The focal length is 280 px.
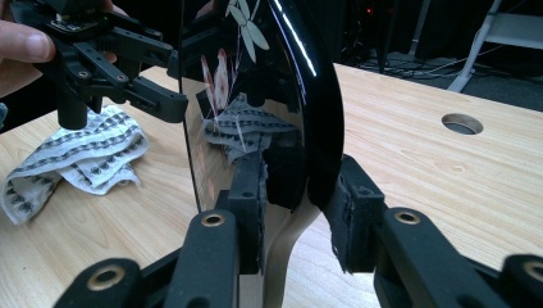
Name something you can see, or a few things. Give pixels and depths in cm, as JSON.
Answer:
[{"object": "patterned cloth", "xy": [77, 161], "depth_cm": 30.6}, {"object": "tray", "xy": [288, 96], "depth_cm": 8.5}]

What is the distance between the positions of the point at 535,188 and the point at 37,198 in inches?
20.75

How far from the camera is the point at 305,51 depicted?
79 millimetres

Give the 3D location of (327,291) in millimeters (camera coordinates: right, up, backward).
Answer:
(45, -111, -223)

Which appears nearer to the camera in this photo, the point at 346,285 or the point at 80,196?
the point at 346,285

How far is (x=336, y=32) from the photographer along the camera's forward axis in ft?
5.001

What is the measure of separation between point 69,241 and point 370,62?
1976mm

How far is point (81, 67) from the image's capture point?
7.76 inches

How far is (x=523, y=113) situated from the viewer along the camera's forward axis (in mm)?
385

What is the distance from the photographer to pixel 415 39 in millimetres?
1913

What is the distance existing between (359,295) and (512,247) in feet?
0.481

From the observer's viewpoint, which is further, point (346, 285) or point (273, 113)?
point (346, 285)

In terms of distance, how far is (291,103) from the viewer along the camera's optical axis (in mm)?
85

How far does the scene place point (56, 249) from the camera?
0.870 ft

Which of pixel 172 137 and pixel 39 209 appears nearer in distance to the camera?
pixel 39 209

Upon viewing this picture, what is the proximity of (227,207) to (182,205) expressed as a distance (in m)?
0.238

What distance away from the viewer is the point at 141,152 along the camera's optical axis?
34.0 centimetres

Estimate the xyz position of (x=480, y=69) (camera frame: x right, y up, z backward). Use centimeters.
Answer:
(132.1, 52.8, -173.8)
